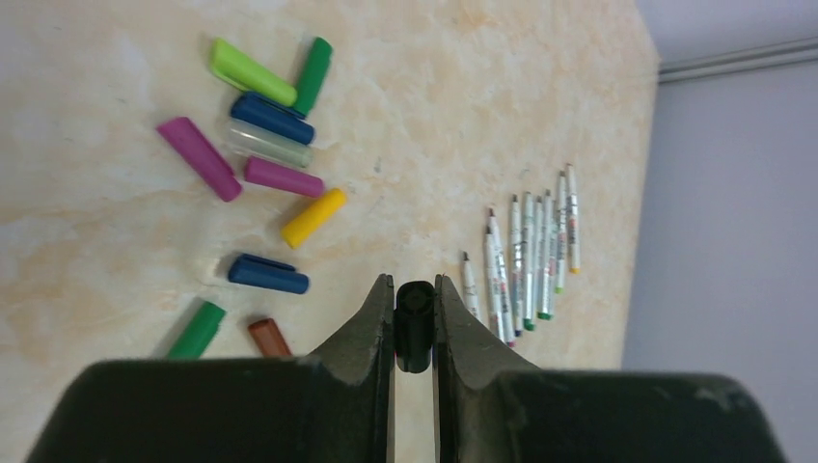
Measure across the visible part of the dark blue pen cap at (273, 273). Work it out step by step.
True size ≈ 4.0 cm
Edges: (231, 266), (308, 280)
Size in pixels = sqrt((308 - 231)^2 + (280 - 266)^2) = 78 px
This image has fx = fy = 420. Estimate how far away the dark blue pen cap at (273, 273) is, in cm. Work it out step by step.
Distance = focal length * true size / size in pixels = 420 * 4.0 / 78 = 21.5 cm
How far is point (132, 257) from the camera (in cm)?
16.8
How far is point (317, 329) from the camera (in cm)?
23.7
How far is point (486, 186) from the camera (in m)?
0.355
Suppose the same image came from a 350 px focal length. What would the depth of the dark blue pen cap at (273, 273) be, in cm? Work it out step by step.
Distance = focal length * true size / size in pixels = 350 * 4.0 / 78 = 17.9 cm
